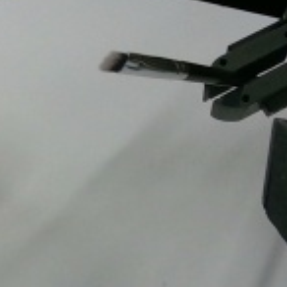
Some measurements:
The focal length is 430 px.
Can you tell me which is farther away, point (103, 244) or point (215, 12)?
Probably point (215, 12).
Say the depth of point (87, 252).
9.4 in or so.
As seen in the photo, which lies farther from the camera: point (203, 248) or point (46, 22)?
Point (46, 22) is further away.
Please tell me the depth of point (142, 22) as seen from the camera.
I'd estimate 18.3 in.
